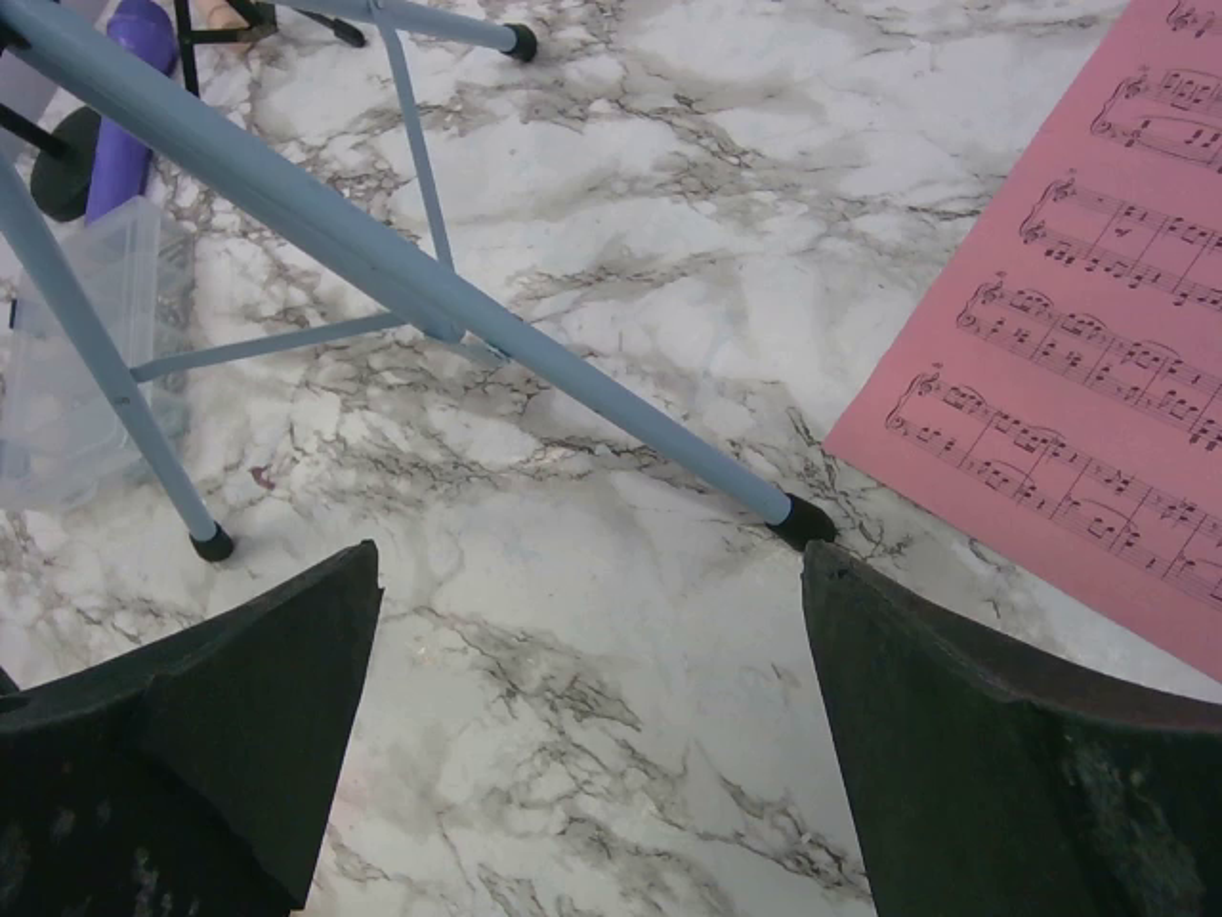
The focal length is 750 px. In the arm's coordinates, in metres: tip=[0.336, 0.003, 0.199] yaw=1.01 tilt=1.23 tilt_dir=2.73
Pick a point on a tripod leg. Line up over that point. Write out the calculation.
Tripod leg: at (48, 276)
Where the gripper would land: (776, 645)
Offset right in the image ≈ -0.211 m
Offset up in the image ≈ 0.122 m
Image right, in the arm's axes = (cos(yaw), sin(yaw)) = (cos(1.01), sin(1.01)) = (0.532, 0.847)
Image up, in the arm's axes = (-sin(yaw), cos(yaw)) = (-0.847, 0.532)
Move = offset right × image right + offset up × image up = -0.211 × (0.532, 0.847) + 0.122 × (-0.847, 0.532) = (-0.216, -0.114) m
Target = tip + move = (0.336, 0.003) + (-0.216, -0.114) = (0.120, -0.111) m
Length of the move = √((-0.216)² + (-0.114)²) = 0.244 m
Lined up before moving (within 0.02 m)? 0.244 ≥ 0.02, so no
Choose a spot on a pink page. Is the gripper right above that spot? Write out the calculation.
Pink page: at (1041, 405)
Where the gripper would land: (776, 645)
Offset right in the image ≈ 0.114 m
Offset up in the image ≈ 0.087 m
Image right, in the arm's axes = (cos(yaw), sin(yaw)) = (cos(1.01), sin(1.01)) = (0.532, 0.847)
Image up, in the arm's axes = (-sin(yaw), cos(yaw)) = (-0.847, 0.532)
Move = offset right × image right + offset up × image up = 0.114 × (0.532, 0.847) + 0.087 × (-0.847, 0.532) = (-0.013, 0.143) m
Target = tip + move = (0.336, 0.003) + (-0.013, 0.143) = (0.323, 0.146) m
Length of the move = √((-0.013)² + 0.143²) = 0.144 m
Lined up (within 0.02 m)? 0.144 ≥ 0.02, so no
